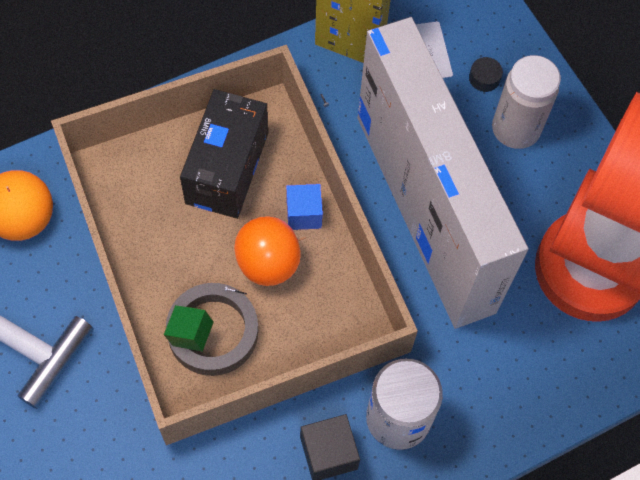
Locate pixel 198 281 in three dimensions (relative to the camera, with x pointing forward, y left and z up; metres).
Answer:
(1.333, 0.144, -0.049)

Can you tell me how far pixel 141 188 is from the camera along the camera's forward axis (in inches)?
54.35

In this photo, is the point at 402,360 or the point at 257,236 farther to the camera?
the point at 257,236

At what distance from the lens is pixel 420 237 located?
4.363 feet

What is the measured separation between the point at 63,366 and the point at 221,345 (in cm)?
18.0

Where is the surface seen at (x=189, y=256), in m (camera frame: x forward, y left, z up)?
(1.346, 0.156, -0.020)

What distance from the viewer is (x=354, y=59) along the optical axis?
146.5cm

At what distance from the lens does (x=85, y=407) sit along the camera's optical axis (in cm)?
127.2

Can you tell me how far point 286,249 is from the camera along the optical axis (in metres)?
1.275

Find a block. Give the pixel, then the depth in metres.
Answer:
[304, 207], 1.331 metres

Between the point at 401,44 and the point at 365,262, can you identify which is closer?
the point at 401,44

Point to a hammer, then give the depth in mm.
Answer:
(44,355), 1269 mm

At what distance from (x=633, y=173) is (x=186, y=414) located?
55.7 cm

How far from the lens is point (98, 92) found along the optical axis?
7.317 ft

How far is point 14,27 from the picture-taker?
2.286 m

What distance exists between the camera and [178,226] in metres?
1.361

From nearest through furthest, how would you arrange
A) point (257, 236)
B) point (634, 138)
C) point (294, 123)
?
1. point (634, 138)
2. point (257, 236)
3. point (294, 123)

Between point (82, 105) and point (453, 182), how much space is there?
1.222 metres

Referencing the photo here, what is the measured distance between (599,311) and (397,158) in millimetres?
293
